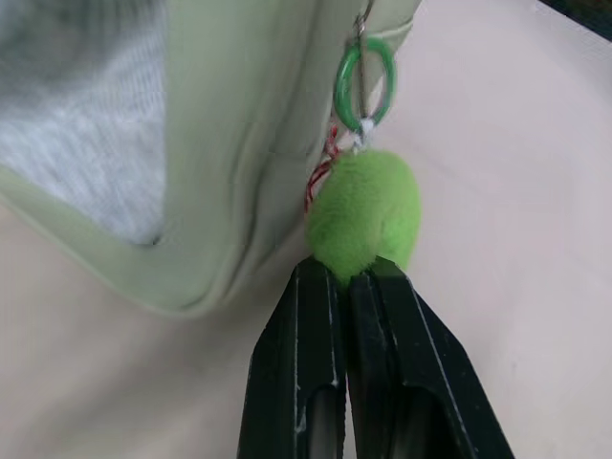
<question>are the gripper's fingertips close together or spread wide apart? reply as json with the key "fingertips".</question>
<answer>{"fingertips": "close together"}</answer>
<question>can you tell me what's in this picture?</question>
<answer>a close-up from a gripper camera of black gripper fingers at a fuzzy green plush with a green ring, next to a pale green item on a light surface.</answer>
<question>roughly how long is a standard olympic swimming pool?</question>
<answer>50 metres</answer>
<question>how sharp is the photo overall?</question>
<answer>a bit soft and blurry</answer>
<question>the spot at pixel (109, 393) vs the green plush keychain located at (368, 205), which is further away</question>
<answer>The spot at pixel (109, 393)</answer>
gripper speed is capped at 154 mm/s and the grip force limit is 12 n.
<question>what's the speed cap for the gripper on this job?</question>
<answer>154 mm/s</answer>
